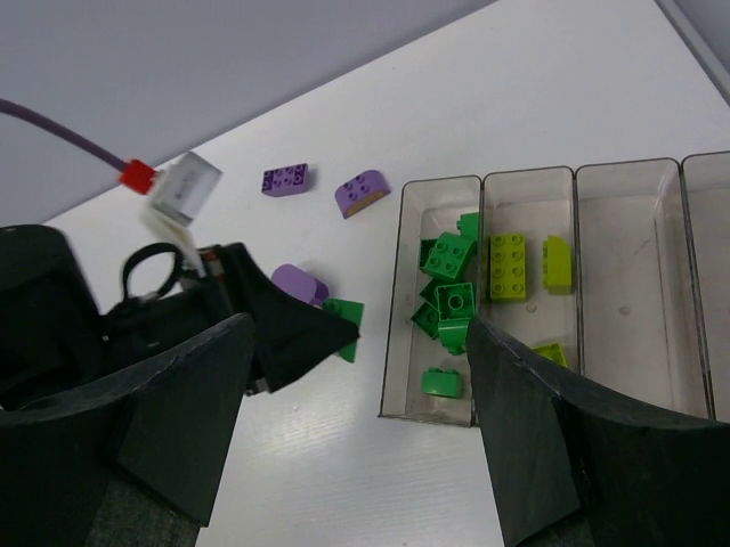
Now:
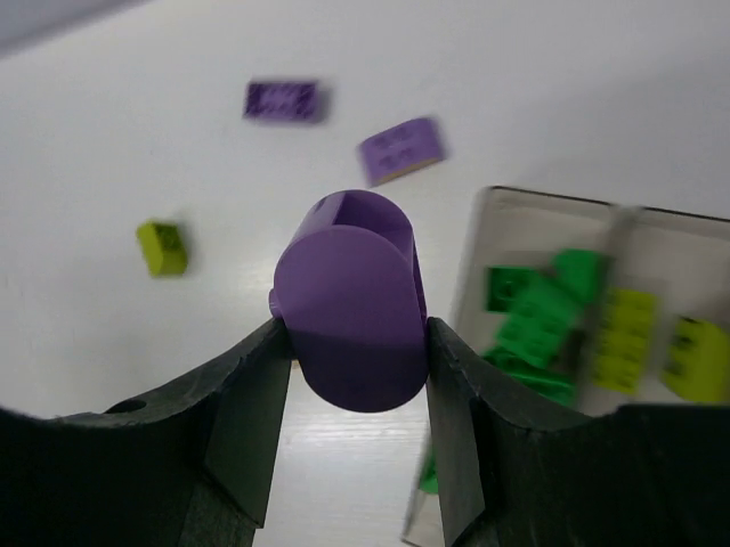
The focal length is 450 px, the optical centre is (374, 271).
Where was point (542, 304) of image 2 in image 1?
[447, 240]
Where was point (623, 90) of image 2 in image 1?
[484, 135]
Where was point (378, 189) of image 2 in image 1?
[349, 218]
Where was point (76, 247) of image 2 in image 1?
hidden
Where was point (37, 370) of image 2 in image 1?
hidden
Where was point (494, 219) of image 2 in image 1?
[423, 219]
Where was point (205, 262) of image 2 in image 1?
hidden
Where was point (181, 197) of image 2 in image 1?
hidden
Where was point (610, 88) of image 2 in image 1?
[477, 135]
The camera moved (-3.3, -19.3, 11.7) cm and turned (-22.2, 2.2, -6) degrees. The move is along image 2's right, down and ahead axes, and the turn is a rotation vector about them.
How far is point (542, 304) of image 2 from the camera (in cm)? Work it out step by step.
Same point in image 1: (447, 240)
Lens distortion: small
Corrected for the turn = (447, 240) rotated by (22.2, -2.2, 6) degrees = (449, 59)
Parallax in y = 59 - 304 = -245 px
Pixels from centre = 59 - 271 = -212 px
Depth = (focal length × move down - pixels from centre × move ahead) / parallax = (450 × (-19.3) - (-212) × 11.7) / (-245) = (-8685 - (-2480.4)) / (-245) = -6204.6 / (-245) = 25.3 cm
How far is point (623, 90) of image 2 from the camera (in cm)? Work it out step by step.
Same point in image 1: (484, 135)
Lens distortion: small
Corrected for the turn = (484, 135) rotated by (22.2, -2.2, 6) degrees = (515, -75)
Parallax in y = -75 - 90 = -165 px
Pixels from centre = -75 - 271 = -346 px
Depth = (focal length × move down - pixels from centre × move ahead) / parallax = (450 × (-19.3) - (-346) × 11.7) / (-165) = (-8685 - (-4048.2)) / (-165) = -4636.8 / (-165) = 28.1 cm
